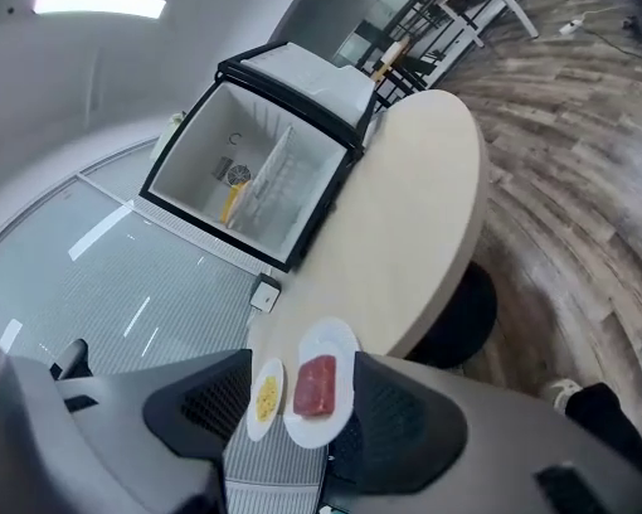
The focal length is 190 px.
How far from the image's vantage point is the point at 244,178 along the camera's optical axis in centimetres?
63.6

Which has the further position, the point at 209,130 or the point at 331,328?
the point at 209,130

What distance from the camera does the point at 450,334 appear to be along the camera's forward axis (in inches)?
27.21

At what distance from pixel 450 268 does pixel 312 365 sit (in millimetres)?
181

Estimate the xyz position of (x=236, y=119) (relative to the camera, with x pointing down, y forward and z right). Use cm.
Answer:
(-49.5, 55.6, -29.3)

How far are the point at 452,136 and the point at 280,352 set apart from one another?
0.492 meters

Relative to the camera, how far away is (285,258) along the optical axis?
0.511 meters

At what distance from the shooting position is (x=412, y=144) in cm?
31.4

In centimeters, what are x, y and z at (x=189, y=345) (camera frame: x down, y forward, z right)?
(42.4, 73.5, -62.1)

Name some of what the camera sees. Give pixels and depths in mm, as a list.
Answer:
- yellow plate (266, 397): 295 mm
- red plate (317, 384): 187 mm

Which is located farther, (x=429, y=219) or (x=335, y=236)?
(x=335, y=236)

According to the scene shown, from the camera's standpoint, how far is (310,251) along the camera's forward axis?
0.534 m

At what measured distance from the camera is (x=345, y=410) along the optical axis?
0.152 m

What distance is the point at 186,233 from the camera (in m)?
1.056

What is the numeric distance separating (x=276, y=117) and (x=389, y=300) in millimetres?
592

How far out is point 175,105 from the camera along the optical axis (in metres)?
1.966

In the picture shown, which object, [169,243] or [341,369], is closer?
[341,369]

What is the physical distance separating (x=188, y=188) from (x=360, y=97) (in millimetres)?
623
